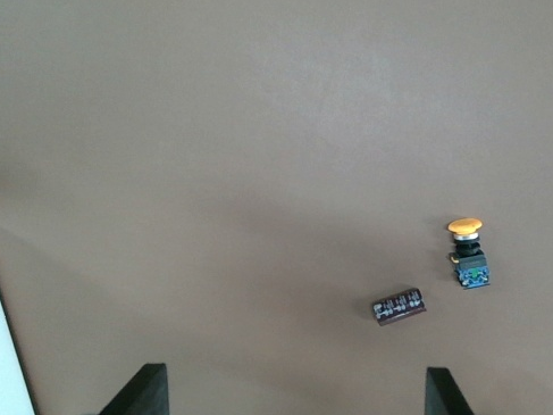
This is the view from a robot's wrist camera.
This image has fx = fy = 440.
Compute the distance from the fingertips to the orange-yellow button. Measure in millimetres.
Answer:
about 395 millimetres
